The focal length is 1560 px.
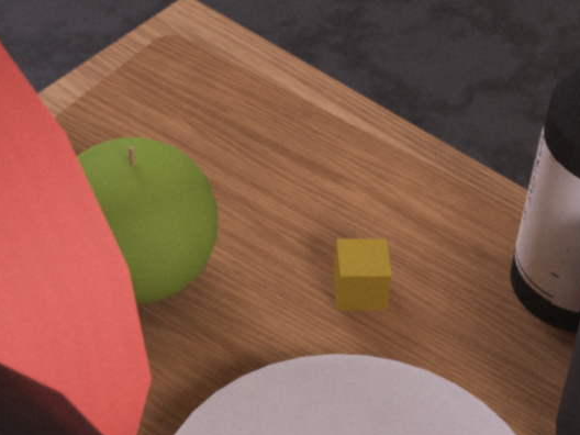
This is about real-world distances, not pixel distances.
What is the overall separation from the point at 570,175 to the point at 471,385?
0.363 feet

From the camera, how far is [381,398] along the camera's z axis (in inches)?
27.60

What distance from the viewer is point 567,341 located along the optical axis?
2.458 feet

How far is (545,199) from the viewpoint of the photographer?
714 millimetres

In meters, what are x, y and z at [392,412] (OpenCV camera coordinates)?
(0.046, 0.087, 0.699)

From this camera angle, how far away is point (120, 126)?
837 mm

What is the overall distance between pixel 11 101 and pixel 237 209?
21.80 inches

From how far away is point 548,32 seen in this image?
1.944 meters

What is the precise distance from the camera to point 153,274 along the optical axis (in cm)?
70.8

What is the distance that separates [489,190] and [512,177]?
0.950 m

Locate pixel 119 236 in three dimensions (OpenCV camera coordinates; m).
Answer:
(-0.076, 0.009, 0.699)

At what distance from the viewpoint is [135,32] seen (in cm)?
89.3

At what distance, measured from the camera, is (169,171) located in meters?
0.713

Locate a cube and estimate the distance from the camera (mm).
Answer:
(361,274), 739 mm
